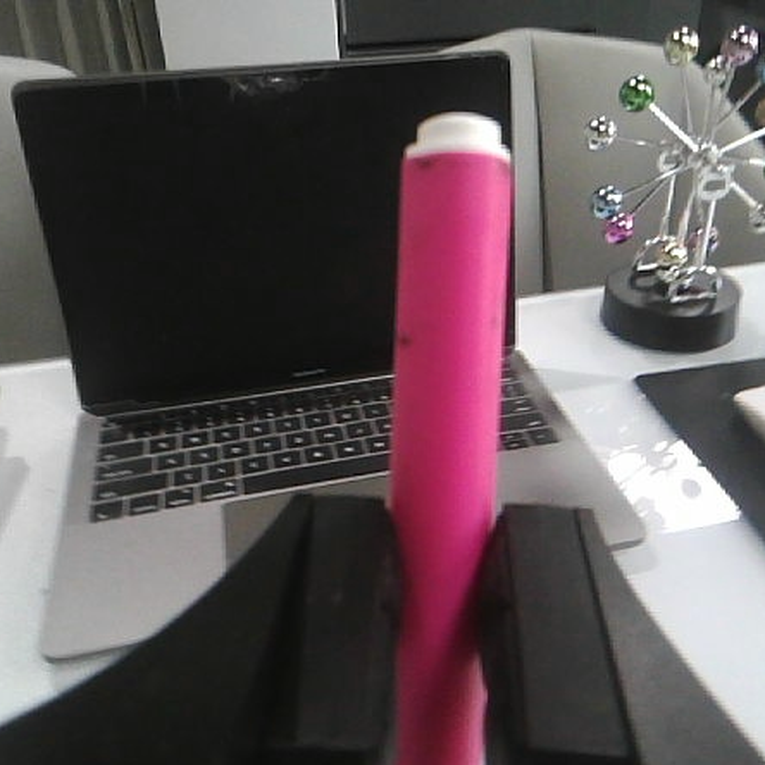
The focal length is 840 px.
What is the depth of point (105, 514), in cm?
46.7
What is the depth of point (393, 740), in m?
0.096
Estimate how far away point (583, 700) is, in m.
0.078
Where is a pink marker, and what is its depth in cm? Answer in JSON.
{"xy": [454, 211], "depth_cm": 10.3}
